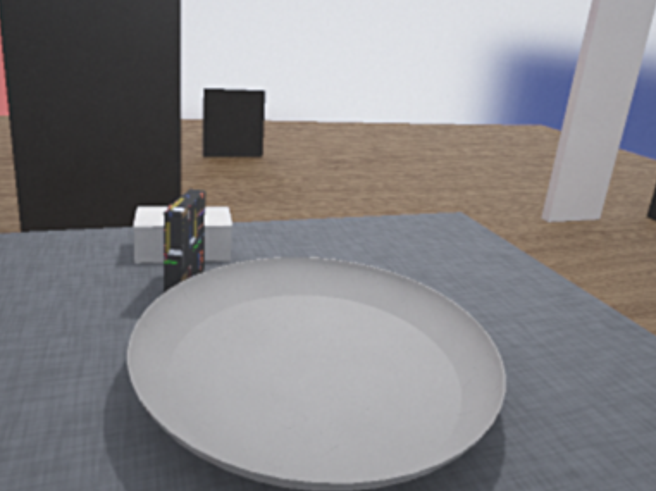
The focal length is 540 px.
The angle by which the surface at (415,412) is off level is 0°.
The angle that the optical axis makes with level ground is 24°.
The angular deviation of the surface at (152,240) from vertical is 0°.
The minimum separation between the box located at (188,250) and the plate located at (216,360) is 0.02 m.
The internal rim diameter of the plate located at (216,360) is 0.27 m.
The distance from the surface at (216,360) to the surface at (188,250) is 0.13 m.
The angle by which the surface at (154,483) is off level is 0°.
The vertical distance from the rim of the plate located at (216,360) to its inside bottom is 0.03 m.
